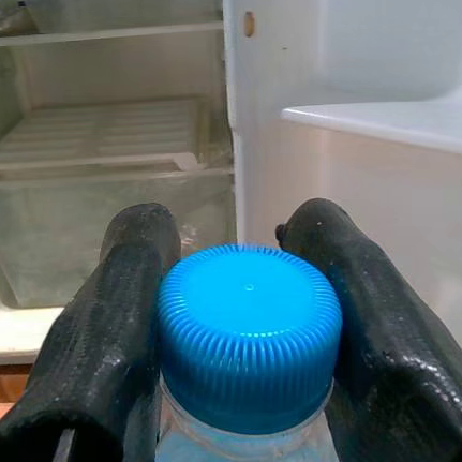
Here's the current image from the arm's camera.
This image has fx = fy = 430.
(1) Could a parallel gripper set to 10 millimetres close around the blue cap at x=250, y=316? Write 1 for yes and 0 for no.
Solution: 0
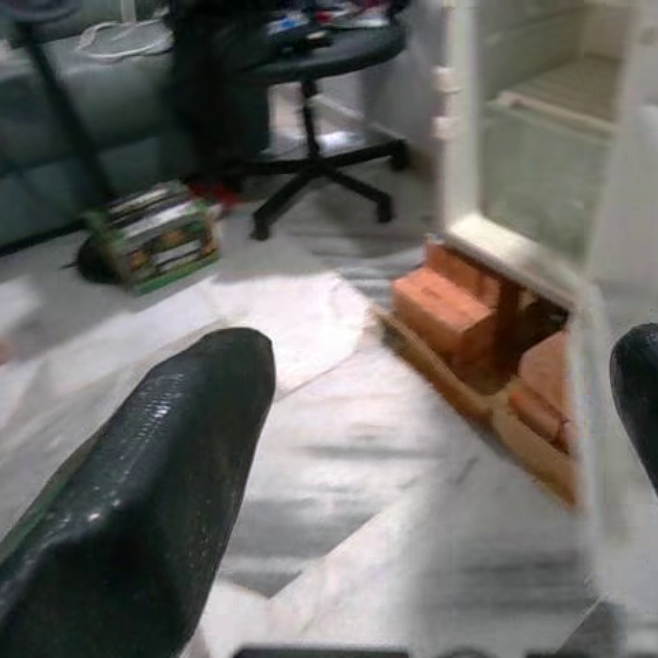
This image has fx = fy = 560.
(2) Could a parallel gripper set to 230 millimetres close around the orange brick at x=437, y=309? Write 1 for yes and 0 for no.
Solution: 1
